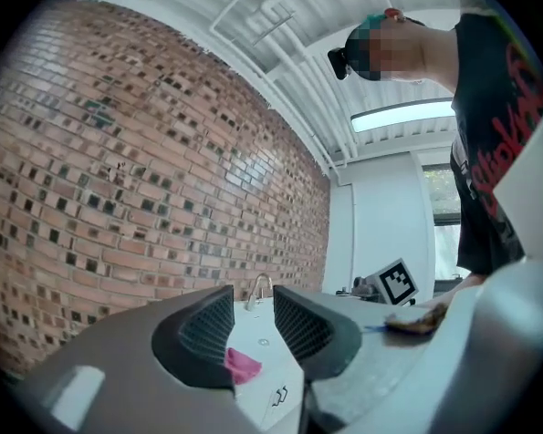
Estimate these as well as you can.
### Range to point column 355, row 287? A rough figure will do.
about 0.2m

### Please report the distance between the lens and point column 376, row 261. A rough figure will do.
about 1.4m

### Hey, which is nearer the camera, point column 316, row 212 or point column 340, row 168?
point column 316, row 212

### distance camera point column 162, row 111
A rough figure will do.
about 0.5m

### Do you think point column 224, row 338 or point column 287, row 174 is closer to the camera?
point column 224, row 338

